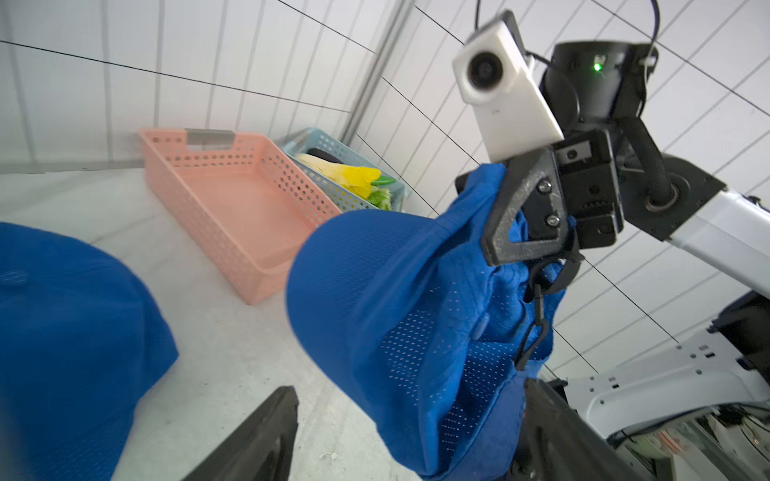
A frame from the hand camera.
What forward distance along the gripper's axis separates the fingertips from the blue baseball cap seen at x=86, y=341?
About 10.0 cm along the axis.

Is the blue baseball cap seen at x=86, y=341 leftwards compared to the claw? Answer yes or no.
Yes

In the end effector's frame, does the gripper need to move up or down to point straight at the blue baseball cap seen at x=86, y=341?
Shift down.

